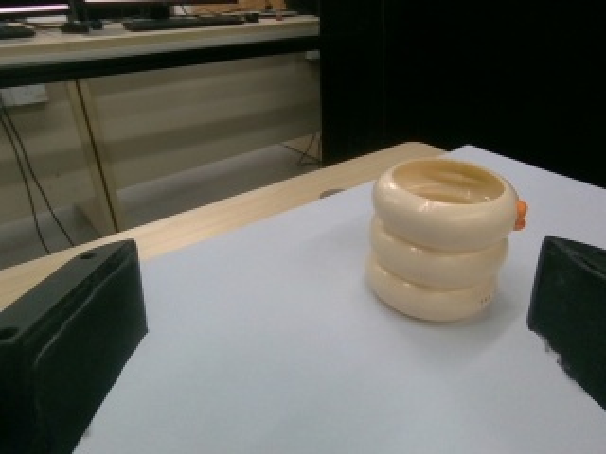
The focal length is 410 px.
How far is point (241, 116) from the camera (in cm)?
170.3
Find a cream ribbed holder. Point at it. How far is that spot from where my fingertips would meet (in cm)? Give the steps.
Where the fingertips would meet: at (330, 254), depth ≈ 11.4 cm
Cream ribbed holder: at (449, 209), depth ≈ 26.2 cm
Ahead = object depth - fingertip depth = 26.2 - 11.4 = 14.8 cm
Right of the fingertips ≈ 8.9 cm
Down from the fingertips ≈ -1.9 cm
Distance = sqrt(ahead^2 + right^2 + down^2) = sqrt(14.8^2 + 8.9^2 + (-1.9)^2) = 17.4 cm
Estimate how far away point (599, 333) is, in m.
0.07
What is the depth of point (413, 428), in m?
0.24
